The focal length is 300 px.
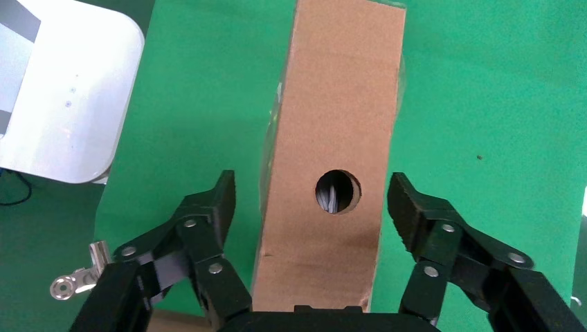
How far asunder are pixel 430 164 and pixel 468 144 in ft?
0.195

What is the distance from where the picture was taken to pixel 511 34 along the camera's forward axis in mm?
414

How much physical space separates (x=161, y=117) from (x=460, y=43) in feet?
1.381

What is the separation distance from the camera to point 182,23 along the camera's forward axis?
415mm

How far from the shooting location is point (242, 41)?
1.349 feet

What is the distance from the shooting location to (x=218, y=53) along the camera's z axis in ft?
1.346

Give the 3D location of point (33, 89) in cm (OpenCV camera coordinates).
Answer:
(-41.5, -12.6, 47.3)

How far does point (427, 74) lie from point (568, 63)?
195mm

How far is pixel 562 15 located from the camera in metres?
0.416

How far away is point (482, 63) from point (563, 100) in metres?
0.120

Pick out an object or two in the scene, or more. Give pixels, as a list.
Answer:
- cardboard [314,200]

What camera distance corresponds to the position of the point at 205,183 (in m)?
0.395

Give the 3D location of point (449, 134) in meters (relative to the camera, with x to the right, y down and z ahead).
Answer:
(0.207, -0.047, 0.403)

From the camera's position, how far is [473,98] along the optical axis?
0.407 meters

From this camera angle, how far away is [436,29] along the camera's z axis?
1.363ft
